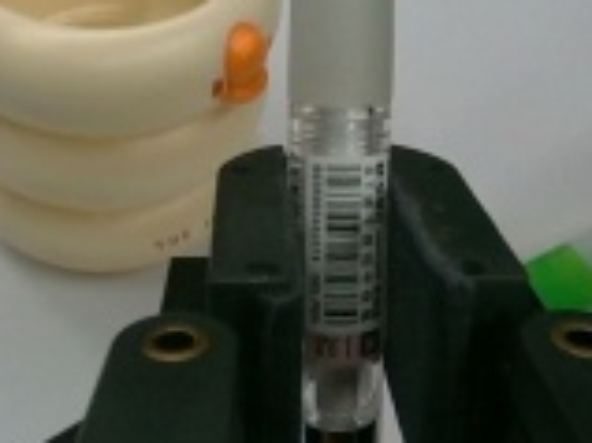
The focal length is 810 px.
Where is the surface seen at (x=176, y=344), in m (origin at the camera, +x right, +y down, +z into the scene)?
(-0.011, 0.011, 0.074)

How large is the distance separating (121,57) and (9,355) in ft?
0.348

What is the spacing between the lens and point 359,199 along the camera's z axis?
9.4cm

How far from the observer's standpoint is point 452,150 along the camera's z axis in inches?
12.81

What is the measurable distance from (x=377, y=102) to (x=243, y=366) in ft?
0.117

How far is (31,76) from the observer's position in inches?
7.74

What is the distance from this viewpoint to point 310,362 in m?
0.096

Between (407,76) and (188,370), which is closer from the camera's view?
(188,370)

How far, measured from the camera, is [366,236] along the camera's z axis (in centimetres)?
9.4

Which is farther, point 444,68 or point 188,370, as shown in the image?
point 444,68

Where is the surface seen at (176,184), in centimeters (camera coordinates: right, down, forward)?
(-3.5, -1.1, 23.8)

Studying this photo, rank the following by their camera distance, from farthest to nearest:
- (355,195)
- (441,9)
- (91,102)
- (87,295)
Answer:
(441,9) > (87,295) > (91,102) > (355,195)

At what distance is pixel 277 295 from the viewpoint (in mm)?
77

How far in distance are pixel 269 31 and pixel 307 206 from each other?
13.7 cm

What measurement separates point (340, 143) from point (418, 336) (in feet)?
0.077

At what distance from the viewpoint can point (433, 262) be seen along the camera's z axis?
0.082 meters

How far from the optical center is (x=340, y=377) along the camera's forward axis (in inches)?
3.76

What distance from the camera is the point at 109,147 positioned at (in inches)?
8.54

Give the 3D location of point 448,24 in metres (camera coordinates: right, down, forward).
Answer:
(0.071, -0.092, 0.374)

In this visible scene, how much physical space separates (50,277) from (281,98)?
4.80 inches

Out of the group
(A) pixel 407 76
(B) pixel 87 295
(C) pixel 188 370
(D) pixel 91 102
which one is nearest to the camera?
(C) pixel 188 370

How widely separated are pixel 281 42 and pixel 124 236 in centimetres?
14.1
